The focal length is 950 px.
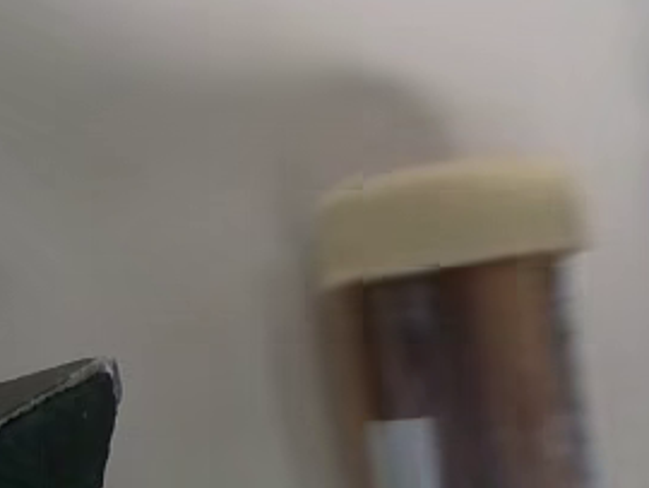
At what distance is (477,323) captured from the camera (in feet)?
0.396

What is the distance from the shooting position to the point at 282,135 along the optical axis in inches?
5.40

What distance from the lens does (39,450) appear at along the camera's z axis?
0.081 meters

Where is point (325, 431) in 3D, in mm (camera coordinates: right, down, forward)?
(0, 27, 135)

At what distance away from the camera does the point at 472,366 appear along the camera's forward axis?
120 mm

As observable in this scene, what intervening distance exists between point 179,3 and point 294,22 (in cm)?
1.7

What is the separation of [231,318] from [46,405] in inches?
1.95

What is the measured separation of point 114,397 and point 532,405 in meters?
0.054

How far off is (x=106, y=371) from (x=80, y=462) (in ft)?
0.036

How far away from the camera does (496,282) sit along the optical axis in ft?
0.399

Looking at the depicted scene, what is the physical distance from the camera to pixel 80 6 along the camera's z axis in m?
0.129

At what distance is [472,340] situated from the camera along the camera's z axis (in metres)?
0.121

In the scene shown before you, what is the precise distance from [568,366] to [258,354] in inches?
1.68

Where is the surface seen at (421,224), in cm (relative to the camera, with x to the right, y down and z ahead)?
(1.2, -0.2, 11.9)

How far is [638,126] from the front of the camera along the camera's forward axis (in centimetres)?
16.2

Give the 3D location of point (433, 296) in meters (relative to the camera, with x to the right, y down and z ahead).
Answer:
(0.014, 0.007, 0.120)

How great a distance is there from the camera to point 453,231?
0.120 meters
